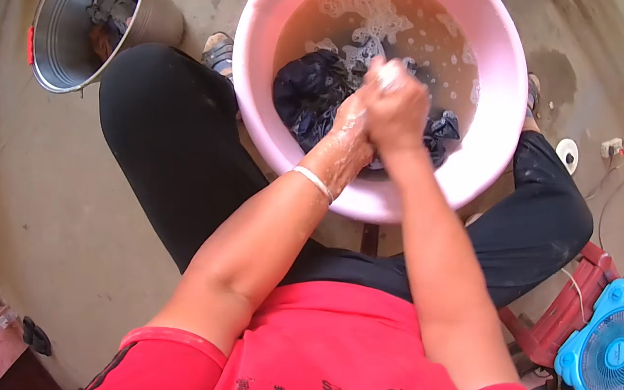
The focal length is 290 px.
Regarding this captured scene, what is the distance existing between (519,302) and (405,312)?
0.936 metres

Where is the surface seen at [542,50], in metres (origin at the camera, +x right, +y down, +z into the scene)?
(0.705, -0.435, 0.605)

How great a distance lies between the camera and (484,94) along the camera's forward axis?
1.850ft

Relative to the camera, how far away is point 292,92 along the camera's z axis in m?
0.561

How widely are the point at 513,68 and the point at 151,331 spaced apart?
70.5 cm

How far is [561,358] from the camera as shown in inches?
21.27

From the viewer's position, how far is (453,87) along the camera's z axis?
588 mm

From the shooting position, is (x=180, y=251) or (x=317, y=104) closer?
(x=180, y=251)

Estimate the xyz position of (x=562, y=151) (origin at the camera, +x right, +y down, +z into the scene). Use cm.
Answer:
(81.3, -13.2, 68.7)

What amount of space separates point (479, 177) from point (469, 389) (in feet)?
1.446

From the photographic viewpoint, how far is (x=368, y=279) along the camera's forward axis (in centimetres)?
34.5

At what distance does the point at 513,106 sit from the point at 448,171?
209 mm

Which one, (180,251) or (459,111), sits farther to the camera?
(459,111)

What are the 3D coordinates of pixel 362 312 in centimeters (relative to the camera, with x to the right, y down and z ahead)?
(6.0, 13.9, 32.4)

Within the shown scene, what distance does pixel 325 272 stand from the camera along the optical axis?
356mm

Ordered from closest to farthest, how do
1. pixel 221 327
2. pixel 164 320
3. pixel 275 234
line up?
pixel 164 320
pixel 221 327
pixel 275 234

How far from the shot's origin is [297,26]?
55.4 cm

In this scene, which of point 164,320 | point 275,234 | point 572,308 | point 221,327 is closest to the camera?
point 164,320

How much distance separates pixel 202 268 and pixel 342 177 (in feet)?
0.627

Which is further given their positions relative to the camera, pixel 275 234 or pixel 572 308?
pixel 572 308

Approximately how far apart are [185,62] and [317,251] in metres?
0.291

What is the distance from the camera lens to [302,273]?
1.179 ft

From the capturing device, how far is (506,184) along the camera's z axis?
722mm
